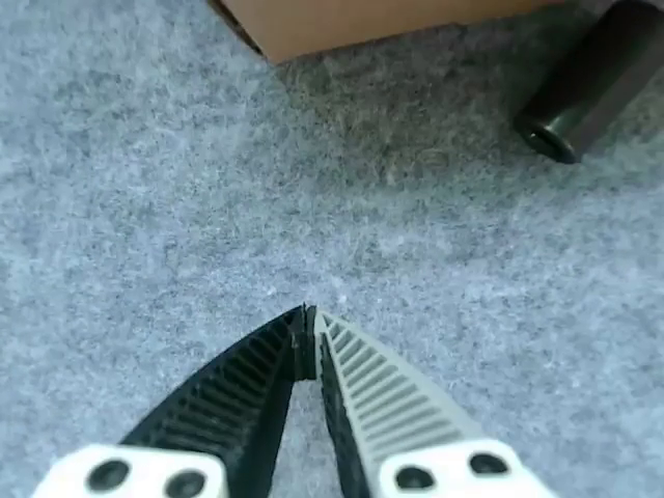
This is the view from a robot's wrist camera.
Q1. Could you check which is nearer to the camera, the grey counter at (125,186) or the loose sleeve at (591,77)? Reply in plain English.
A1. The loose sleeve, by the look of it.

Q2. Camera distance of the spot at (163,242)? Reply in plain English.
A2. 0.129 m from the camera.

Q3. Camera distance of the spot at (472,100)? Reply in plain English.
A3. Looks like 0.118 m.

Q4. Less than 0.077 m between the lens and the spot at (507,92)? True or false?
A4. False

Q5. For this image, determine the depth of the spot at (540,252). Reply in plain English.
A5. That's 0.121 m.

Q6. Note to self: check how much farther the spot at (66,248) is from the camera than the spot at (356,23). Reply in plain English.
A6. By about 0.031 m.

